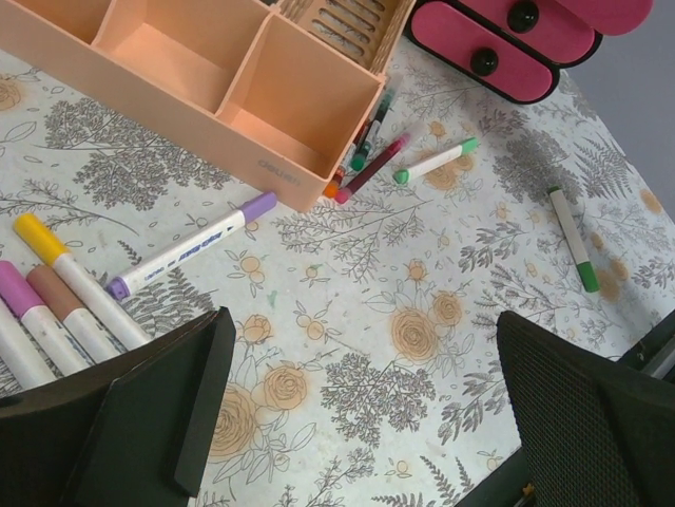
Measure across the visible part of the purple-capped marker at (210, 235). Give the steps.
Actual size ≈ 12.2 cm
Opposite edges: (110, 293), (276, 198)
Apparent size = √((276 − 110)² + (293 − 198)²) = 191 px
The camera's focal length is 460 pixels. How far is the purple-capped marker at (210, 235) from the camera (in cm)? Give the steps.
Distance from the camera = focal length × actual size ÷ apparent size = 460 × 12.2 ÷ 191 = 29.4 cm
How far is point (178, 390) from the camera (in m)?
0.106
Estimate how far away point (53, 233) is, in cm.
25.1
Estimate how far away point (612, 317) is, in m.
0.456
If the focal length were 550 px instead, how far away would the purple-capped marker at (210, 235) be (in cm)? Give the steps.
Distance from the camera = focal length × actual size ÷ apparent size = 550 × 12.2 ÷ 191 = 35.1 cm
